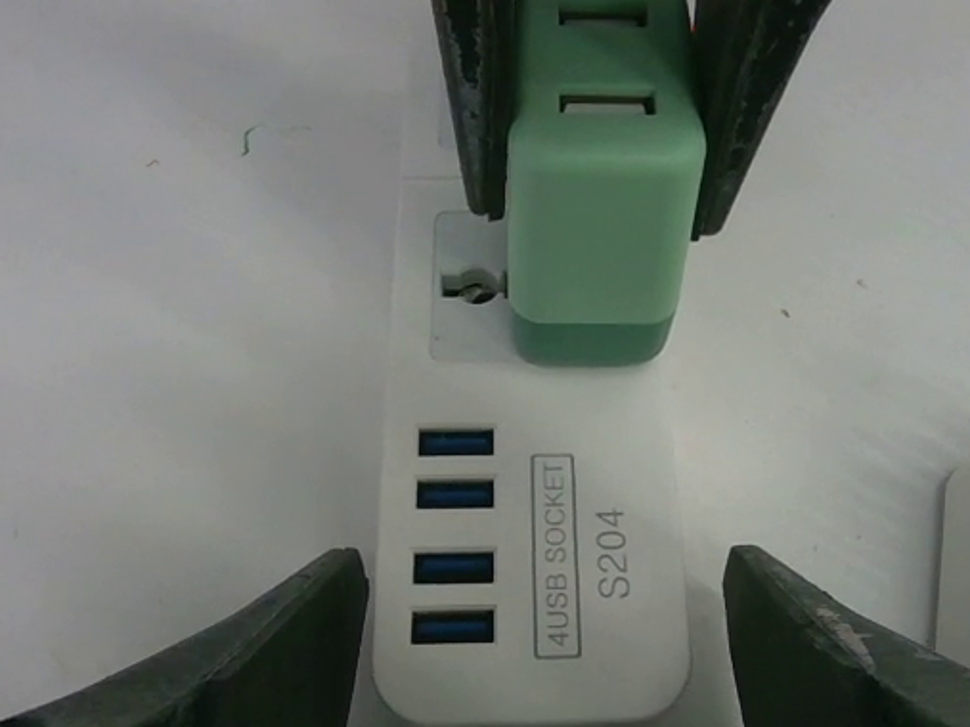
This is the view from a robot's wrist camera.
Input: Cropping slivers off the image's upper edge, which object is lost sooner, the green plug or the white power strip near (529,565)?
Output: the green plug
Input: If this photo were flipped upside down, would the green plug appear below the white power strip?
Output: yes
